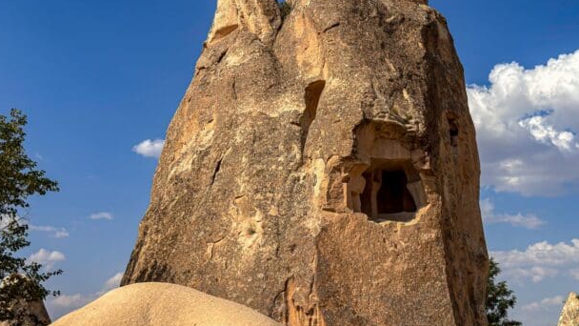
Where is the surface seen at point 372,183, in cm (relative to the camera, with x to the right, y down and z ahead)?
(202, 49, 1757)

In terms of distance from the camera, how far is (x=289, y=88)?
1820cm

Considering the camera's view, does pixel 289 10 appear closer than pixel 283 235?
No

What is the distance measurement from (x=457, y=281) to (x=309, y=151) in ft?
14.9

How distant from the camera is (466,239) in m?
18.3

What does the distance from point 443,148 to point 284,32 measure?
5.29 m

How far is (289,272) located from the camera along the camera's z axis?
15846 mm

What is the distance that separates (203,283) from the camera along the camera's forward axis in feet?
55.7

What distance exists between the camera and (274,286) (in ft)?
52.0

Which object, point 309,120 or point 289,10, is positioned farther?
point 289,10

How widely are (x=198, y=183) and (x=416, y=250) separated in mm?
5826

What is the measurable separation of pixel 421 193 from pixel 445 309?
2854mm

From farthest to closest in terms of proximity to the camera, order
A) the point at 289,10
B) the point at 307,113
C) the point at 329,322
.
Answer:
the point at 289,10 > the point at 307,113 > the point at 329,322

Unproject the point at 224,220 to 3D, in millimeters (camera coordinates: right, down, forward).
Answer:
(-1505, 1348, 17409)

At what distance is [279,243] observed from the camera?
16.3 meters

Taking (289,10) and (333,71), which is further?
(289,10)

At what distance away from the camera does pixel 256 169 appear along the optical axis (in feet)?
57.3

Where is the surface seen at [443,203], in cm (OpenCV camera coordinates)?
(360, 94, 1689)

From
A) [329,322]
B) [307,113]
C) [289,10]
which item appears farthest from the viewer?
[289,10]

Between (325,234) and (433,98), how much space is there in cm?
460

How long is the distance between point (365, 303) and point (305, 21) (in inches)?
292

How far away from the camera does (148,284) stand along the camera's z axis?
41.1 ft

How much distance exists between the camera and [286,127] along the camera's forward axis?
693 inches
